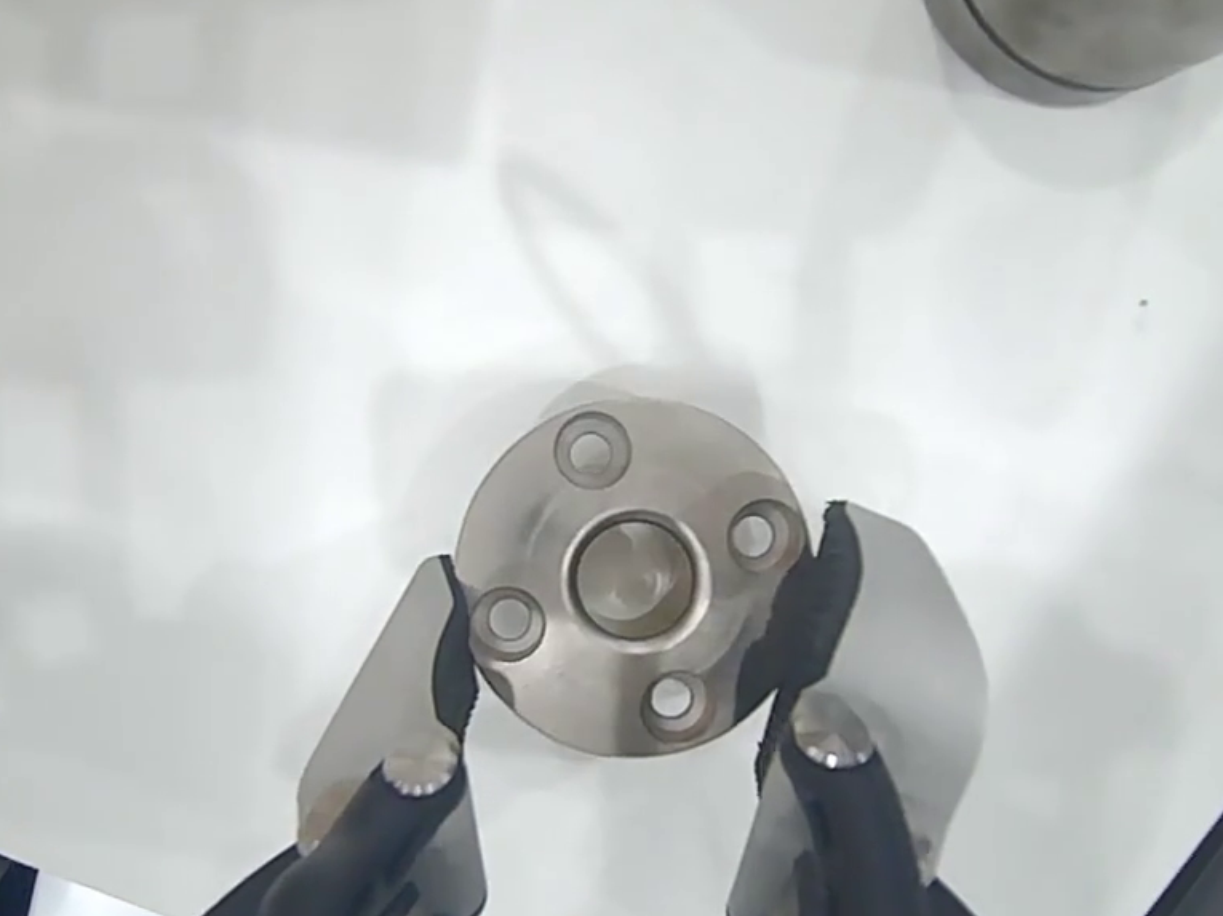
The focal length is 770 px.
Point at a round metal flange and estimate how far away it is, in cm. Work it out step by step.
Location: (625, 553)
Edge pixels: (570, 745), (673, 403)
Size in the image = sqrt((673 - 570)**2 + (745 - 403)**2) = 357 px
Physical size ~ 5.2 cm
Depth = focal length * physical size / size in the image = 770 * 5.2 / 357 = 11.2 cm
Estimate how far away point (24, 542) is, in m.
0.14
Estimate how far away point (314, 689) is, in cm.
15.3
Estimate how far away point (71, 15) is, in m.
0.12
